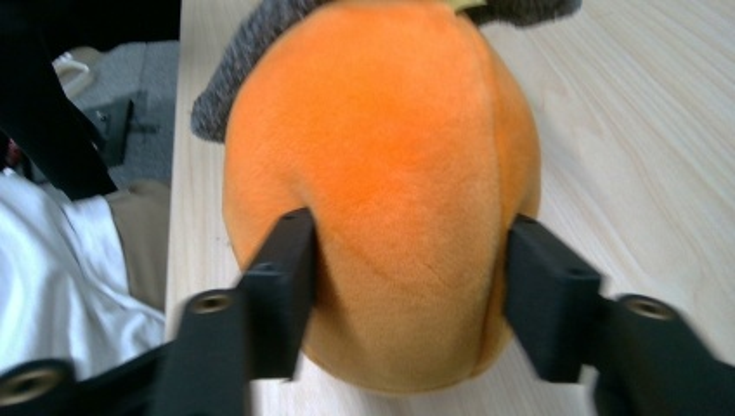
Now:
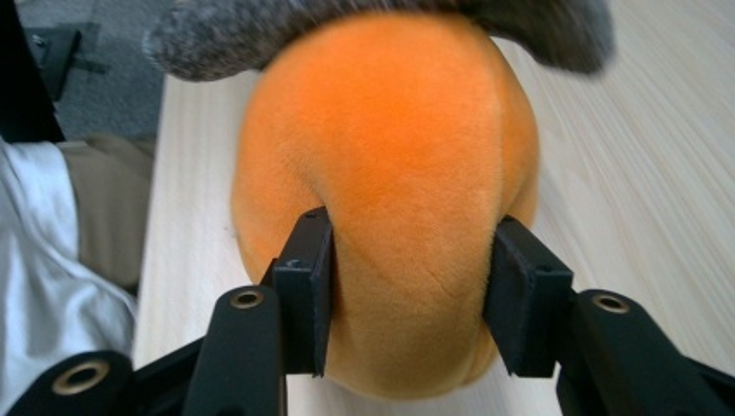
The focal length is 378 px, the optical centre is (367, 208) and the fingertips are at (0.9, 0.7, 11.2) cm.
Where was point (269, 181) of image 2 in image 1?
[250, 184]
